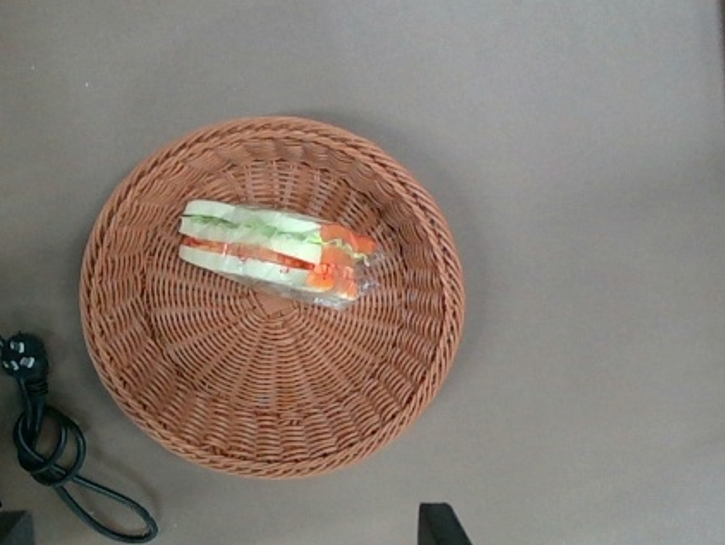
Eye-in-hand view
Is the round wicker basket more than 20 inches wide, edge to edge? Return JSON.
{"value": false}
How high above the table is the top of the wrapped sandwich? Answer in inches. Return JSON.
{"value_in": 5.1}
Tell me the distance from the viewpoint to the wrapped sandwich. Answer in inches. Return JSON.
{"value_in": 17.2}
